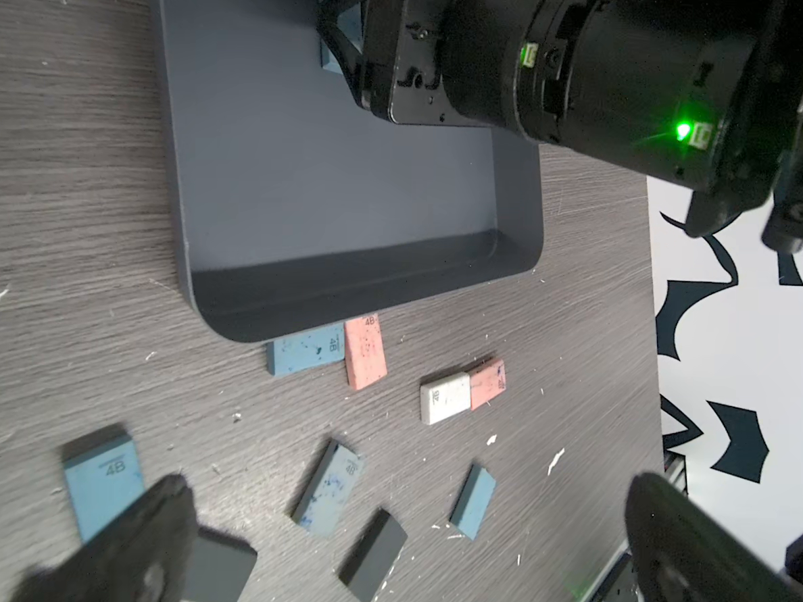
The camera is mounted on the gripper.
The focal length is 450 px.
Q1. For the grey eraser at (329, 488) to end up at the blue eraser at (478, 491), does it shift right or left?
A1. right

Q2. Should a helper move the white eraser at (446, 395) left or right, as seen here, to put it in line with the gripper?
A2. left

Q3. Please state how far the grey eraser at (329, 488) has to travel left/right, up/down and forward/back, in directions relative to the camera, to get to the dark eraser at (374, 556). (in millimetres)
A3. right: 24, down: 51, forward: 22

